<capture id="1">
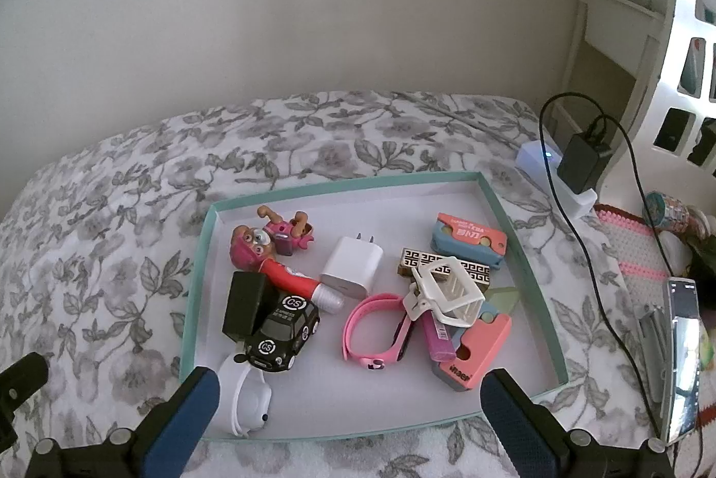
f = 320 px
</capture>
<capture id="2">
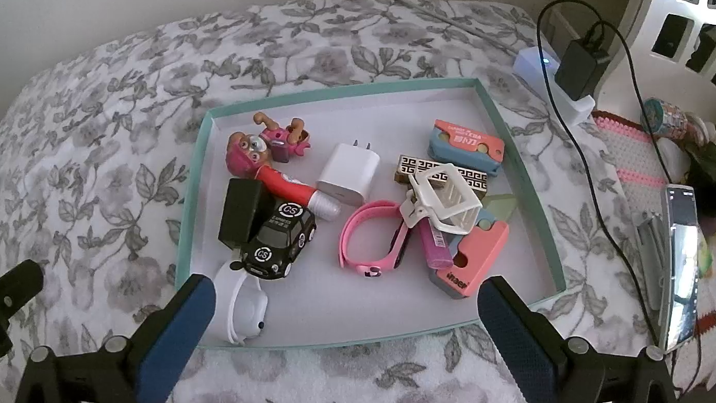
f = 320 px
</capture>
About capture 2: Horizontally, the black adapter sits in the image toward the right.
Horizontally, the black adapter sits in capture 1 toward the right.
